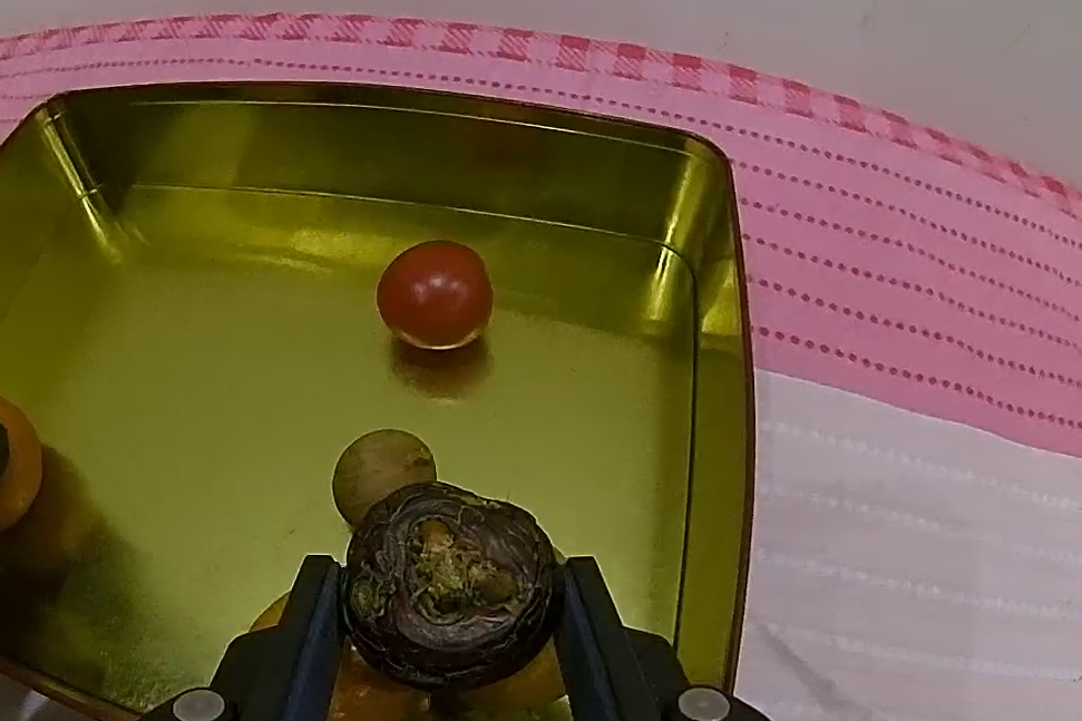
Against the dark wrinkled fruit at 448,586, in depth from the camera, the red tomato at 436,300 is farther.
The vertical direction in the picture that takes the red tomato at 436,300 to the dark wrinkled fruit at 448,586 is down.
